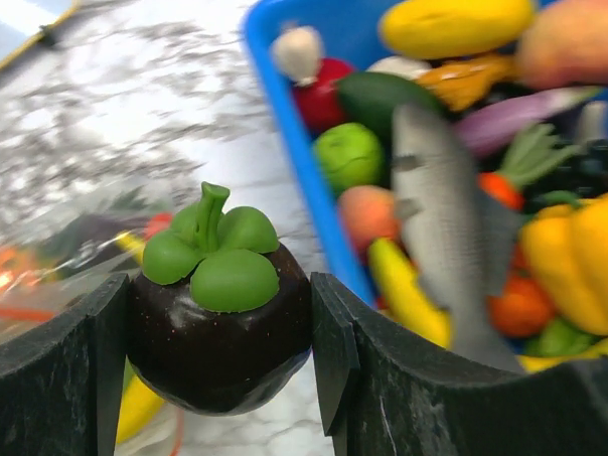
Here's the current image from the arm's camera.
1. Does the green leaf at pixel [236, 280] have a width larger than 0.8 cm?
Yes
2. longest dimension the green leaf at pixel [236, 280]
2.5 cm
3. Can you tell me whether the yellow banana at pixel [423, 318] or the green leaf at pixel [236, 280] is closer to the camera?
The green leaf
4. Please compute the straight-line distance between the yellow banana at pixel [423, 318] and the green leaf at pixel [236, 280].
20.6 cm
